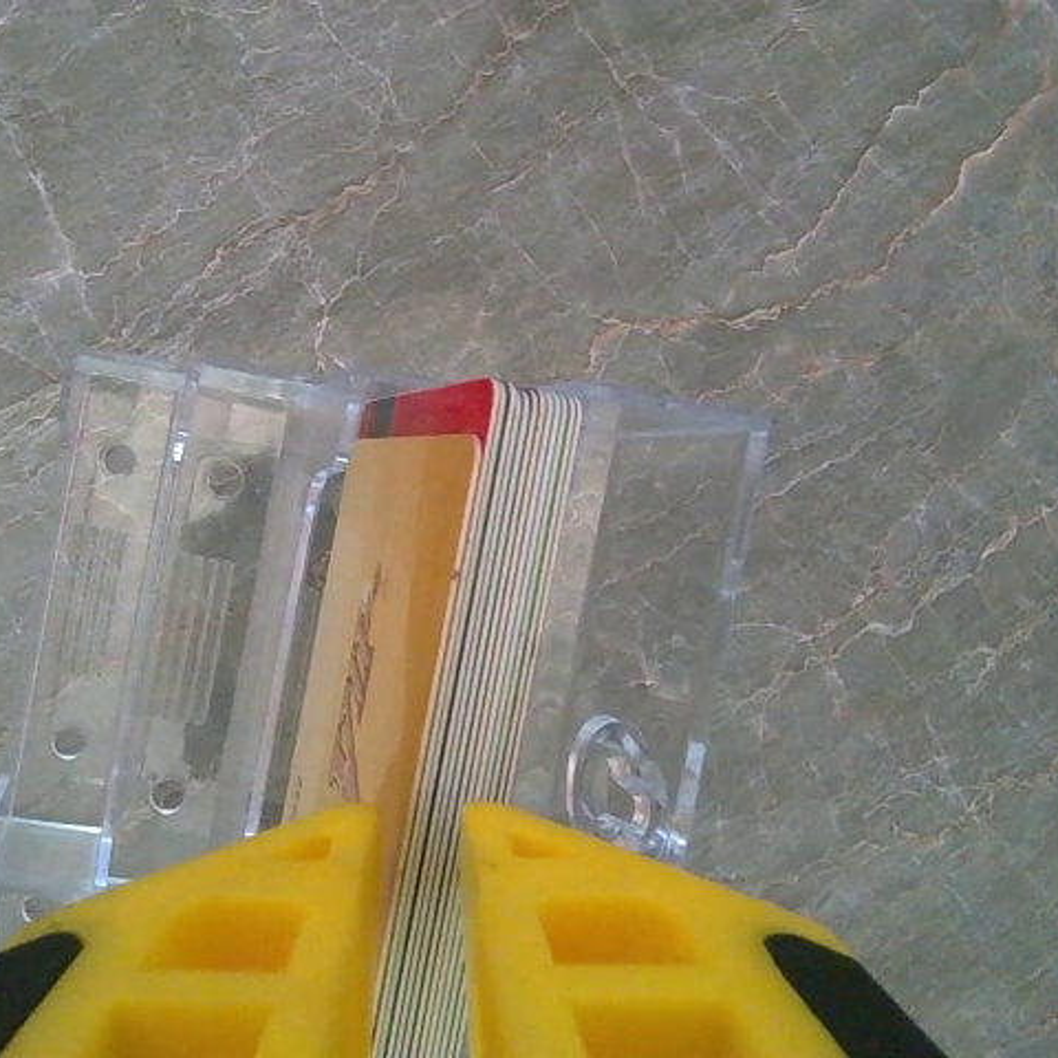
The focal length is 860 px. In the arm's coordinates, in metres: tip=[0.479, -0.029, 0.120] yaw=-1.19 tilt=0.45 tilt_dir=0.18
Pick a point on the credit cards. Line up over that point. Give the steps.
Credit cards: pixel (468, 596)
Spot straight below the gripper: (422, 839)
Offset right in the picture: about 0.005 m
Offset up in the picture: about 0.027 m
Picture right, in the arm's axes = (cos(yaw), sin(yaw)) = (cos(-1.19), sin(-1.19)) = (0.372, -0.928)
Picture up, in the arm's axes = (-sin(yaw), cos(yaw)) = (0.928, 0.372)
Move = offset right * picture right + offset up * picture up = 0.005 * (0.372, -0.928) + 0.027 * (0.928, 0.372) = (0.027, 0.005) m
Goal = tip + move = (0.479, -0.029) + (0.027, 0.005) = (0.506, -0.024) m
Length of the move = sqrt(0.027^2 + 0.005^2) = 0.027 m
Lined up to begin with (within 0.02 m)? 0.027 >= 0.02, so no
